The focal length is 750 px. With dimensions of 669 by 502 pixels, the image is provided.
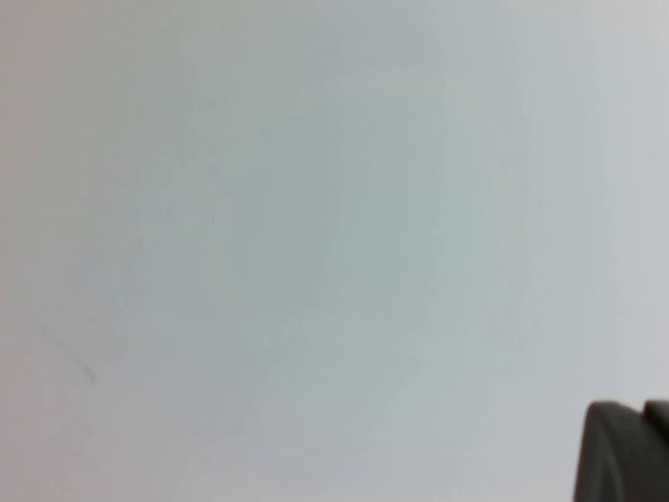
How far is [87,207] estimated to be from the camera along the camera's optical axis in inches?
13.22

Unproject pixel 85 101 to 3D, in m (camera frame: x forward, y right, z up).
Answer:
(0.332, -0.109, 0.065)

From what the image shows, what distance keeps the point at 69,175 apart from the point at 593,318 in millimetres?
237

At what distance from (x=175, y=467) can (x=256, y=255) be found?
103 millimetres

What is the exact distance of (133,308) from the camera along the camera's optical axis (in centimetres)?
33.8

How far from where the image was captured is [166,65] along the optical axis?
12.95 inches

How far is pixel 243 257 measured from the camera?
1.093ft

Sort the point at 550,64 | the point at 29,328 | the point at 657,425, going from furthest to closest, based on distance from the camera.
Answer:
1. the point at 29,328
2. the point at 550,64
3. the point at 657,425

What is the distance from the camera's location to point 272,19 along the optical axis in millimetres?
325

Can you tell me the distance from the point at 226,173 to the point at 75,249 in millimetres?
76

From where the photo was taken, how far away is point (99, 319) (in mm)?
340

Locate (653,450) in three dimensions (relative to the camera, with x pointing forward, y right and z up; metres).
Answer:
(0.097, 0.041, -0.025)

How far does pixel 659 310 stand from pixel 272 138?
181mm

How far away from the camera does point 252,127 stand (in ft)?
1.078

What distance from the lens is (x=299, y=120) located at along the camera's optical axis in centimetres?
32.7

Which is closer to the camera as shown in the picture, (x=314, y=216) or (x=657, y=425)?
(x=657, y=425)

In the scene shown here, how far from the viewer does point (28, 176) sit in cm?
33.6

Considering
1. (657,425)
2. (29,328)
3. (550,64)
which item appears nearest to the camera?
(657,425)

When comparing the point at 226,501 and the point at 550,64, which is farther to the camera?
the point at 226,501

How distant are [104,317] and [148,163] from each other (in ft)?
0.235

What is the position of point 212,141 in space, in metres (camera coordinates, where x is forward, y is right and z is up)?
(0.330, -0.053, 0.048)

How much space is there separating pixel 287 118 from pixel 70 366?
148mm
